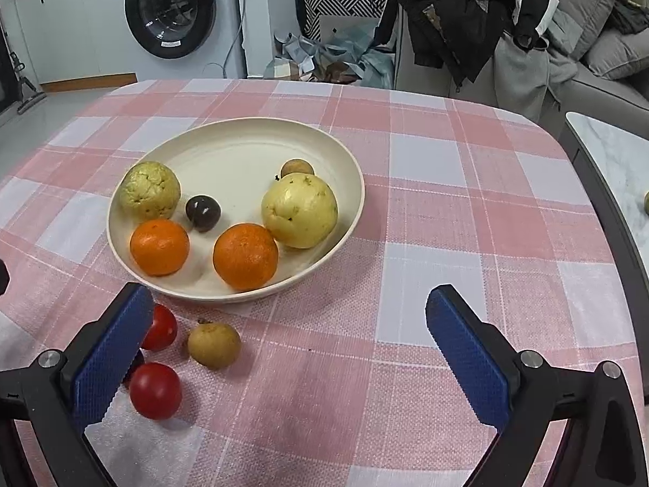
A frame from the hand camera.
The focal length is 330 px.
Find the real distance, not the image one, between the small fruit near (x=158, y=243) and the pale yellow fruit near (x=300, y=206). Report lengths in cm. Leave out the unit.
8.9
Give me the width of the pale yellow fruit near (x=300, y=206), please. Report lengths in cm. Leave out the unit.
4.3
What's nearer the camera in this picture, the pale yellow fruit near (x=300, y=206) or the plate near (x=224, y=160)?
pale yellow fruit
